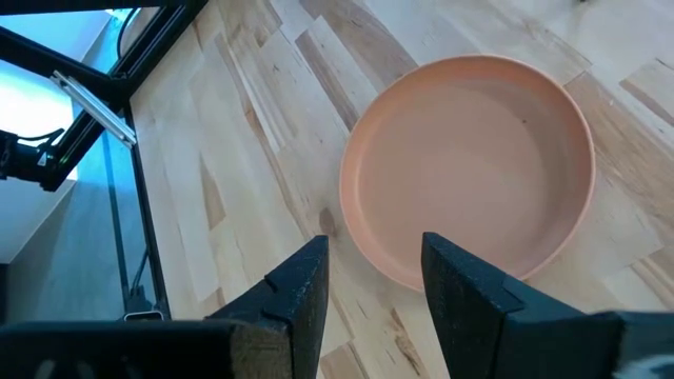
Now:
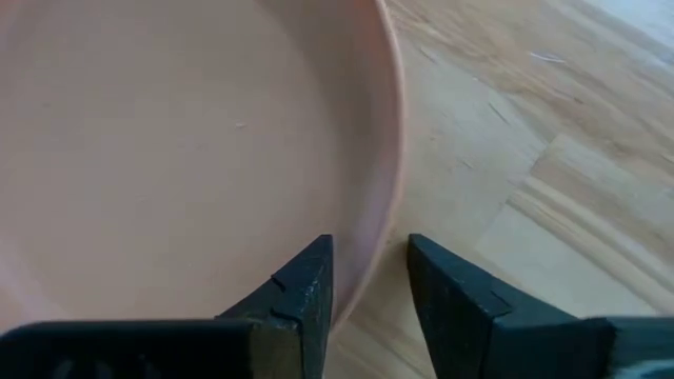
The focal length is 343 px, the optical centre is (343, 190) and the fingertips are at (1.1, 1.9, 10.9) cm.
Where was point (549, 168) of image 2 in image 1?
[659, 256]
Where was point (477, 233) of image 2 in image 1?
[605, 275]
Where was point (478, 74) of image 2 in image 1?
[636, 200]
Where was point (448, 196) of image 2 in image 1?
[596, 253]
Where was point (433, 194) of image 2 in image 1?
[588, 249]
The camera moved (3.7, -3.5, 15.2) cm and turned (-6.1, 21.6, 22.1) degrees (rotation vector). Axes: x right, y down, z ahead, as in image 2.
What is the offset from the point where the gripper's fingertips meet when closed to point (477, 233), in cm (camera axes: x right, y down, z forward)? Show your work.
Match in image 1: (605, 275)
Lens distortion: small
With the camera's turn undone = (605, 275) rotated by (6.1, -21.6, -22.1) degrees = (445, 163)
Disparity in y = 163 - 233 = -70 px
Pixels from centre = 163 - 190 = -27 px
Depth = (focal length * move down - pixels from centre * move ahead) / disparity = (343 * (-3.5) - (-27) * 15.2) / (-70) = (-1200.5 - (-410.4)) / (-70) = -790.1 / (-70) = 11.3 cm
Right of the camera = (x - centre x) * depth / focal length = (477 - 343) * 11.3 / 343 = 4.4 cm
Down from the camera = (y - centre y) * depth / focal length = (233 - 190) * 11.3 / 343 = 1.4 cm
Offset = (right, down, depth) - fingertips = (4.4, 1.4, 11.3) - (1.1, 1.9, 10.9) = (3.3, -0.5, 0.4) cm
Between the fingers? maybe
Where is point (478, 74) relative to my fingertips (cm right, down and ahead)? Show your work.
Match in image 1: (636, 200)
Lens distortion: small, but the point shifts too little to triangulate reliably
Depth ~ 10.7 cm
Right of the camera = (x - centre x) * depth / focal length = (478 - 343) * 10.7 / 343 = 4.2 cm
Down from the camera = (y - centre y) * depth / focal length = (74 - 190) * 10.7 / 343 = -3.6 cm
Offset = (right, down, depth) - fingertips = (4.2, -3.6, 10.7) - (1.1, 1.9, 10.9) = (3.1, -5.5, -0.2) cm
Between the fingers? no
